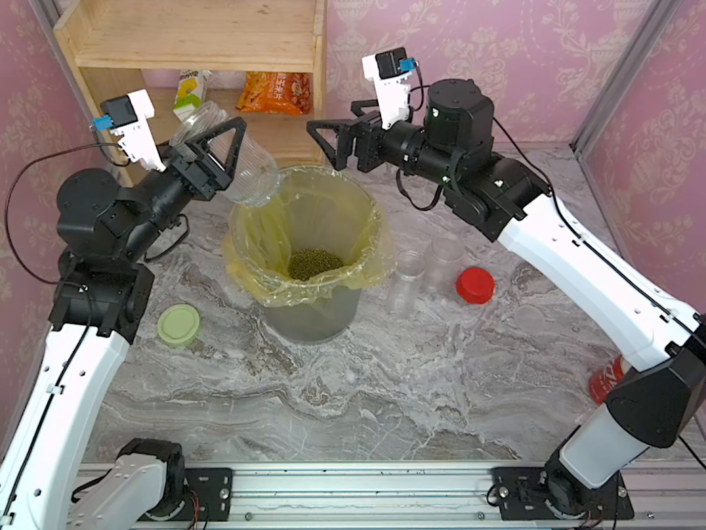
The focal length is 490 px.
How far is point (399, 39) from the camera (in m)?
1.031
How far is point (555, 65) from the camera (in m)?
1.080
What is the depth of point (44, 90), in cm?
96.5
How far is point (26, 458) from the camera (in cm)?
40.4
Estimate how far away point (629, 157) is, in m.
1.084
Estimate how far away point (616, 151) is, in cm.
113.4
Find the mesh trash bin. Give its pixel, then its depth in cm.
(324, 317), 82.1 cm
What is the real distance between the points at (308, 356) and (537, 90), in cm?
79.0
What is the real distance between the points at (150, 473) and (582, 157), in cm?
119.8
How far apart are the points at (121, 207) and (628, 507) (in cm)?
84.7
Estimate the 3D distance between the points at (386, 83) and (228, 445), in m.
0.632
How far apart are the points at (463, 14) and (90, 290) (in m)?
0.850
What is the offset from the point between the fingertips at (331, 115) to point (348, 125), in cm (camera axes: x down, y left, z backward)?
2.8, -1.8, 10.1
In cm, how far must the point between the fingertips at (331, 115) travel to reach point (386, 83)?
11.3
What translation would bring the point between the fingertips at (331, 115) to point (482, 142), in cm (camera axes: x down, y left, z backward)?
5.3, -16.1, 15.2
